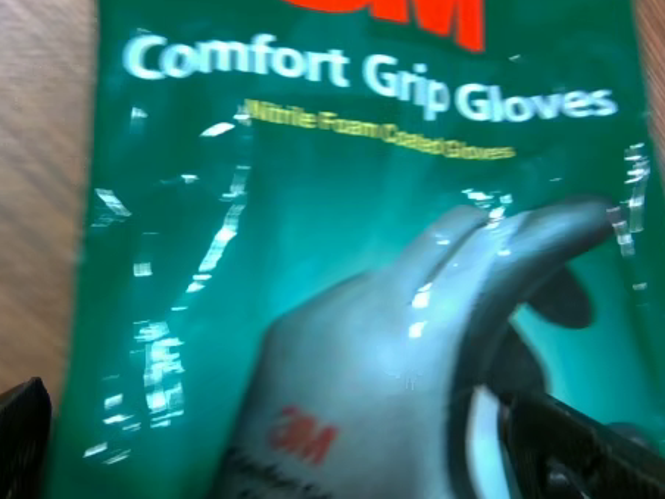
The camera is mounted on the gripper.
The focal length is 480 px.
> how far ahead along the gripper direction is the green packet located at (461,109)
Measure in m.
0.083 m or so.
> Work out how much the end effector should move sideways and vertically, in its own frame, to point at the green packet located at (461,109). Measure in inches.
It's 2.3 in to the right and 1.7 in up.
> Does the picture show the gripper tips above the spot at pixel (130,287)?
No.
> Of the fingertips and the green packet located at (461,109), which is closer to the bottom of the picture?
The fingertips are closer to the bottom edge than the green packet located at (461,109).
